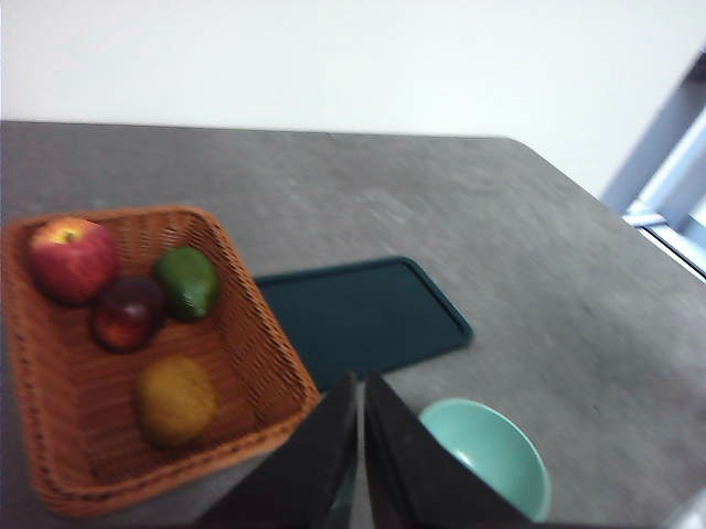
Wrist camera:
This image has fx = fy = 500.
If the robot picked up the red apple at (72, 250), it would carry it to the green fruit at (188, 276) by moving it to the right in the frame.
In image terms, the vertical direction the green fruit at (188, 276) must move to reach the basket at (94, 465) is down.
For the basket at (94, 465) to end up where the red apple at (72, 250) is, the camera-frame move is 49 millimetres left, 158 millimetres up and 58 millimetres forward.
